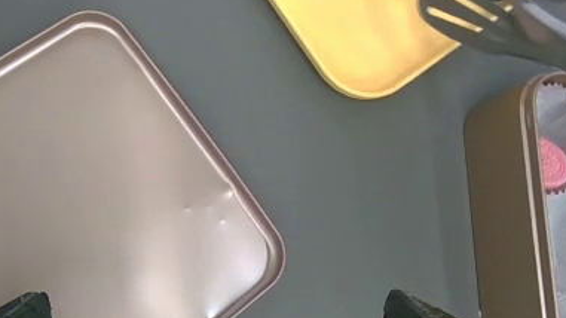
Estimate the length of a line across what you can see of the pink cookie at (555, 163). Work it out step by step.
True span ≈ 2.7 cm
Opposite edges: (553, 143), (559, 187)
Span in pixels = √((559 − 553)² + (187 − 143)²) = 44 px
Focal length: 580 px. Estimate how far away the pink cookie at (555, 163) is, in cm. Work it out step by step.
Depth = focal length × true span / span in pixels = 580 × 2.7 / 44 = 35.6 cm
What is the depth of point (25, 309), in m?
0.132
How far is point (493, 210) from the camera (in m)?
0.343
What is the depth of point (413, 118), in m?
0.363
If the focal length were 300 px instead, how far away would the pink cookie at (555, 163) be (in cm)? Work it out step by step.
Depth = focal length × true span / span in pixels = 300 × 2.7 / 44 = 18.4 cm
